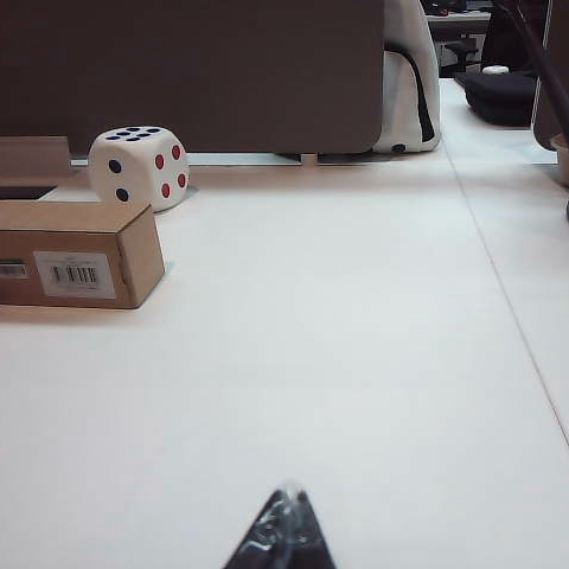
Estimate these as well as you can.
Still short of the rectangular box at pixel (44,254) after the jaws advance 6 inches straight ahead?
yes
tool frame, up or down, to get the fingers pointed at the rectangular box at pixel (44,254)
down
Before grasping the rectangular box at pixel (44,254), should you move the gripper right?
no
